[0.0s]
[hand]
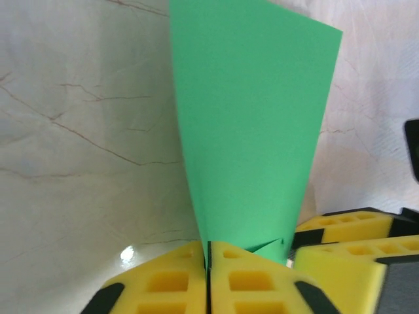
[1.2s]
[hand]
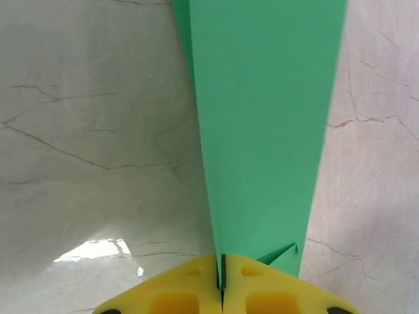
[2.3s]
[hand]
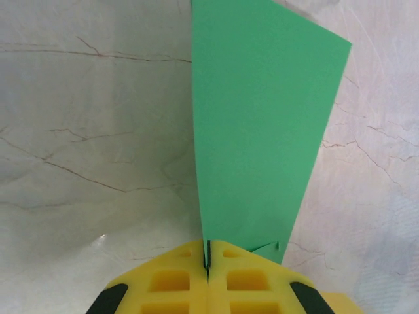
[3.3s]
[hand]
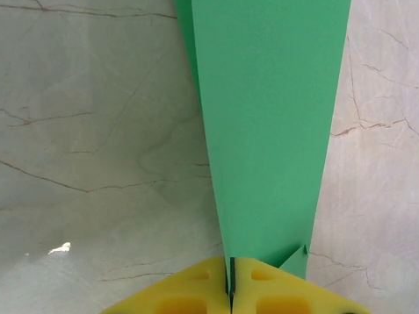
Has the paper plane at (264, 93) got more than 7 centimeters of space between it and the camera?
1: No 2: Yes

2

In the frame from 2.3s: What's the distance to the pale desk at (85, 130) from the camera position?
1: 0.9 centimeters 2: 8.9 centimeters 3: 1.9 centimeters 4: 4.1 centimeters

2

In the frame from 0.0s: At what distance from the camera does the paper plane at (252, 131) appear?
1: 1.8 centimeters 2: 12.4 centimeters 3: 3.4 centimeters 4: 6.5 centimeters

2

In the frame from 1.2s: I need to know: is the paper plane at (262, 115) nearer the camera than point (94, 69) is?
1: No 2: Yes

1

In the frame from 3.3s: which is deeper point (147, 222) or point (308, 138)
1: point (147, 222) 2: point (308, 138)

2

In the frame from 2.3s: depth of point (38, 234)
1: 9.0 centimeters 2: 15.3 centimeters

1

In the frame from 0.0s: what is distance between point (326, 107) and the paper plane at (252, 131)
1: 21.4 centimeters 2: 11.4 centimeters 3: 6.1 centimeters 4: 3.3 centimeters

3

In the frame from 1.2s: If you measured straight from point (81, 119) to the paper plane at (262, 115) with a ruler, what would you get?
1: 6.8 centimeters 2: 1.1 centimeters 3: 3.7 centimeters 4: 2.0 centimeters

1

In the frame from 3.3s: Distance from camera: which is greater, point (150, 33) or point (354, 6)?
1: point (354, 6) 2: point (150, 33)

1

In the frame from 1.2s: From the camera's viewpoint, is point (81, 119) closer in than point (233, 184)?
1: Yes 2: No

1

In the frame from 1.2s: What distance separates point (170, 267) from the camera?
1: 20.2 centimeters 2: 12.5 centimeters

2

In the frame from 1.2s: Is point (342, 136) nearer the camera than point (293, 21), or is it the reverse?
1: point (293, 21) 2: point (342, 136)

1

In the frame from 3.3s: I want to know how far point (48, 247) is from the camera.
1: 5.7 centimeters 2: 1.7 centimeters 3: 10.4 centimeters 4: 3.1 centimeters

3

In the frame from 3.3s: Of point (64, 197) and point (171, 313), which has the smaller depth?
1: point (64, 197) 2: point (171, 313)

2

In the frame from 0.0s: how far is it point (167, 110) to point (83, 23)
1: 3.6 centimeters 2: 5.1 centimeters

1

